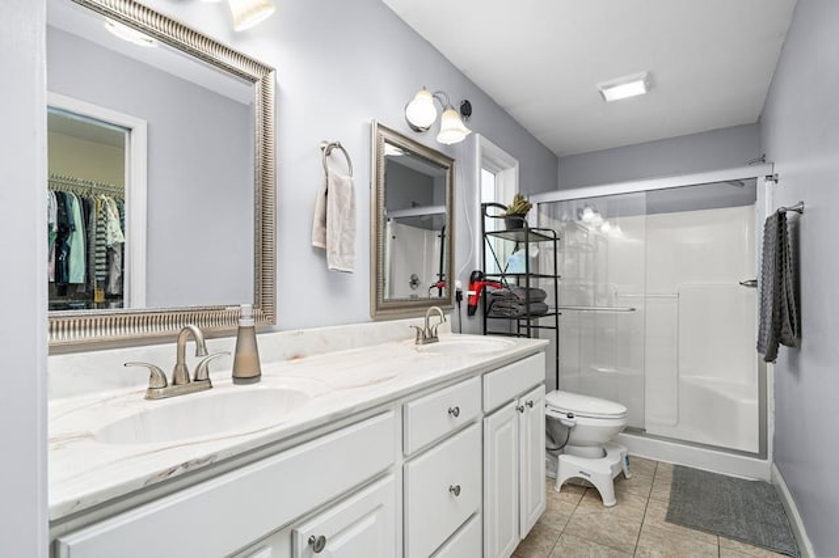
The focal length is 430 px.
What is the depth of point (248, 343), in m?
1.137
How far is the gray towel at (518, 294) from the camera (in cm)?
252.1
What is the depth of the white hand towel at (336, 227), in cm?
153.8
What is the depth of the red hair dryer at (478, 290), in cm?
244.9
